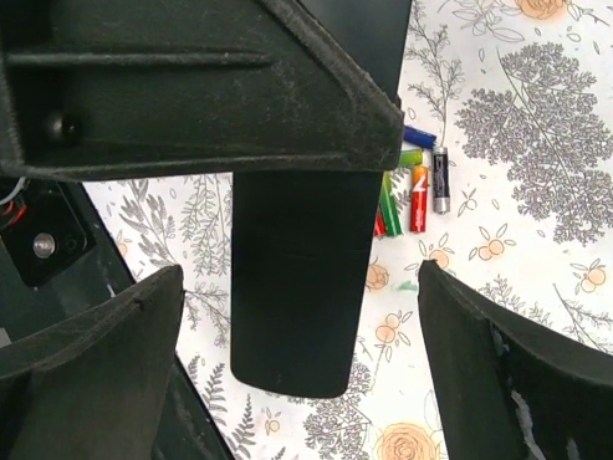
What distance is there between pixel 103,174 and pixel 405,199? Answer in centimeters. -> 25.3 centimetres
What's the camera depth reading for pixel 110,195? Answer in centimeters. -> 38.2 centimetres
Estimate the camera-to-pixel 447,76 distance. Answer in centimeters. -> 32.4 centimetres
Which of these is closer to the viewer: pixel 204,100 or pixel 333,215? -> Pixel 204,100
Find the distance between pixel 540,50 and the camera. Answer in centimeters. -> 31.1 centimetres
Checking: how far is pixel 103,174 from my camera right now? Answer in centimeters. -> 9.9 centimetres
